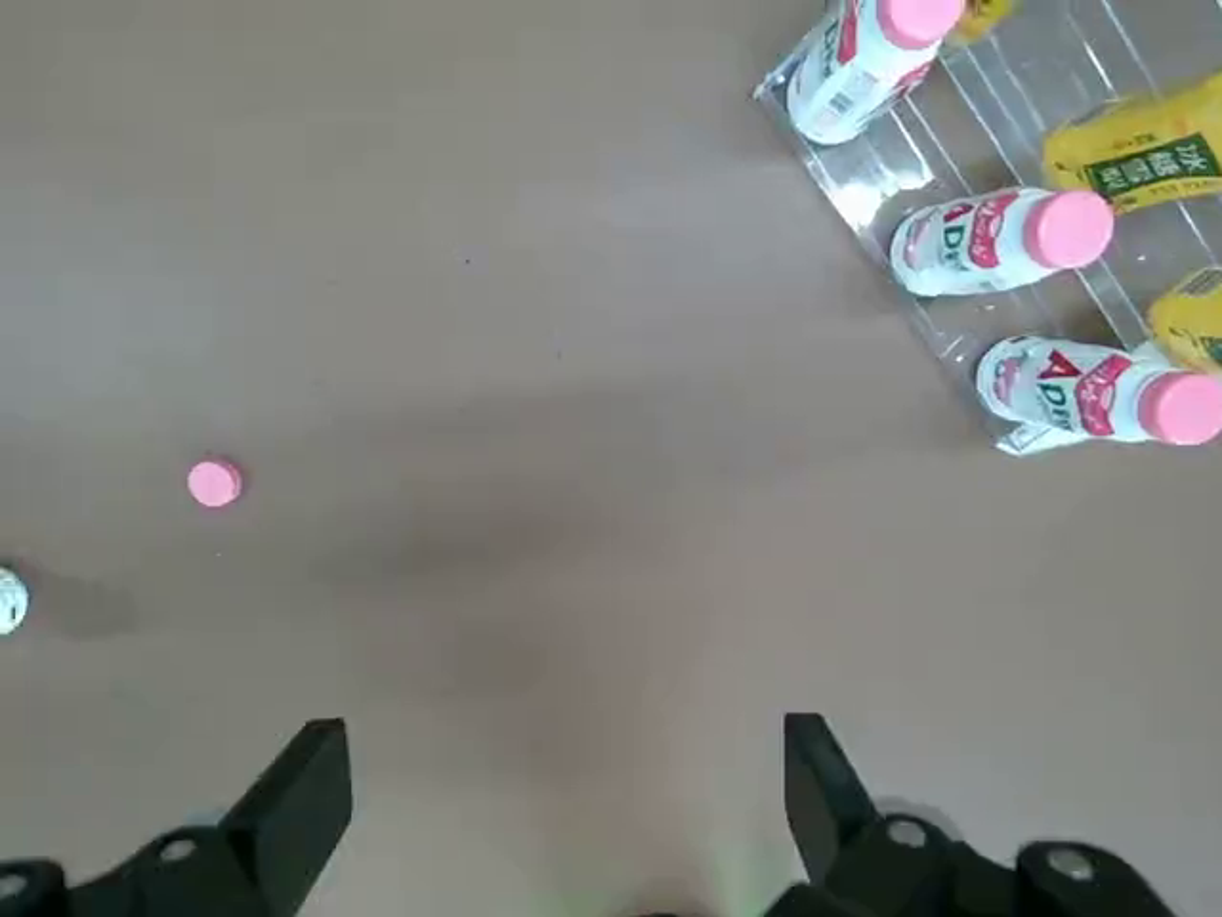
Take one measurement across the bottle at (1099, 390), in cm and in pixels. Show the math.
Actual size ≈ 5.6 cm
Endpoints: (1092, 437), (1107, 348)
Apparent size = √((1107 − 1092)² + (437 − 348)²) = 90 px
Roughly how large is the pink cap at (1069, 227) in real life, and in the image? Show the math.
Actual size ≈ 3.8 cm
Endpoints: (1069, 191), (1069, 268)
Apparent size = 268 − 191 = 77 px
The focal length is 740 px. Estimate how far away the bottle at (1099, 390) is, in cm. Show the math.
Distance from the camera = focal length × actual size / apparent size = 740 × 5.6 / 90 = 46.0 cm
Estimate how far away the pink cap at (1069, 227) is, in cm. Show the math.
Distance from the camera = focal length × actual size / apparent size = 740 × 3.8 / 77 = 36.5 cm
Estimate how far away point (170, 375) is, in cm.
60.8
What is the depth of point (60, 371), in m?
0.61
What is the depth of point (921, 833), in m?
0.09
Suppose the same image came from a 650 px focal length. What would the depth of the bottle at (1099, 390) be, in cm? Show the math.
Distance from the camera = focal length × actual size / apparent size = 650 × 5.6 / 90 = 40.4 cm
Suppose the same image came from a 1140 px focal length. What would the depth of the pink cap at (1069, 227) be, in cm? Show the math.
Distance from the camera = focal length × actual size / apparent size = 1140 × 3.8 / 77 = 56.3 cm
